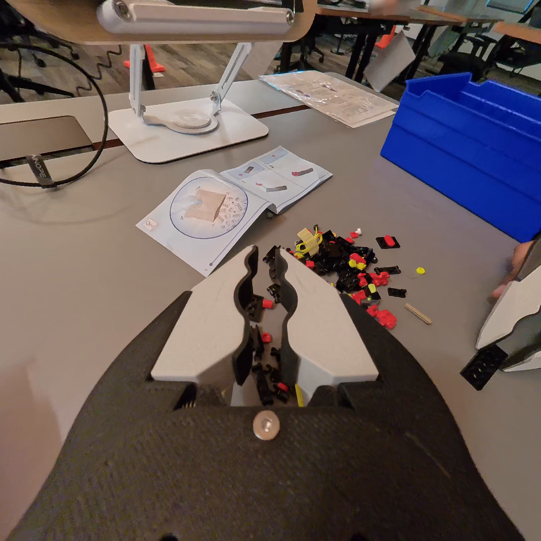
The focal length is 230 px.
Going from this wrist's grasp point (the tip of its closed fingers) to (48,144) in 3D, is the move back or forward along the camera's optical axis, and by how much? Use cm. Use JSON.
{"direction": "forward", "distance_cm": 14.6}

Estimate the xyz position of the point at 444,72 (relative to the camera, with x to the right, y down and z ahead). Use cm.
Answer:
(203.9, -231.3, 265.5)

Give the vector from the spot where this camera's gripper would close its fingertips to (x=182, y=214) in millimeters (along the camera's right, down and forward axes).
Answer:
(-93, -45, 87)

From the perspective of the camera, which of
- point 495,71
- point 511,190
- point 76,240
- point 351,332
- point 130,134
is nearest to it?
point 351,332

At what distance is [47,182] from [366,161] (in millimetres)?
435

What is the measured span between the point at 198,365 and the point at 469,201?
0.42 metres

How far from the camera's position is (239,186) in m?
0.26

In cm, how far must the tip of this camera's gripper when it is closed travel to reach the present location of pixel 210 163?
23.3

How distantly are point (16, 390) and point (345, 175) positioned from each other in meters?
0.41

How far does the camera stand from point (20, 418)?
0.454 ft

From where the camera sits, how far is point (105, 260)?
0.688ft

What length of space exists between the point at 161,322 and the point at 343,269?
0.19 metres

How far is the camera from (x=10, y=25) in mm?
1270

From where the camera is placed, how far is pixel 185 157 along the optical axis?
1.057ft

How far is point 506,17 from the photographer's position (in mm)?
4193

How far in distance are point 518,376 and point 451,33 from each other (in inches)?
204.33

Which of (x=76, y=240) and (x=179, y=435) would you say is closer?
(x=179, y=435)

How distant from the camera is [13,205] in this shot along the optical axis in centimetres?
23.3

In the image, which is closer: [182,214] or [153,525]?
[153,525]

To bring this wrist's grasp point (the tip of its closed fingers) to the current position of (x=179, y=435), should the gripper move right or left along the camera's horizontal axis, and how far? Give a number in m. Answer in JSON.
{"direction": "left", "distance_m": 0.019}

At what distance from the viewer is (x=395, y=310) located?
21.8 centimetres

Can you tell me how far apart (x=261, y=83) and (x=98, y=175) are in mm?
458

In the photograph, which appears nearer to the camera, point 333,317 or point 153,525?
point 153,525

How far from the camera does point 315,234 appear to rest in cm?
24.4

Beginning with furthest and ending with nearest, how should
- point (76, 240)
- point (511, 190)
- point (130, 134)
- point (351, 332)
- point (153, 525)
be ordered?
point (130, 134) → point (511, 190) → point (76, 240) → point (351, 332) → point (153, 525)

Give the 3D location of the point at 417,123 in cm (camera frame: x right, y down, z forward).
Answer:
(21.4, -21.4, 33.0)

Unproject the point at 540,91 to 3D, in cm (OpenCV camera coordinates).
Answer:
(422.2, -279.5, 354.8)
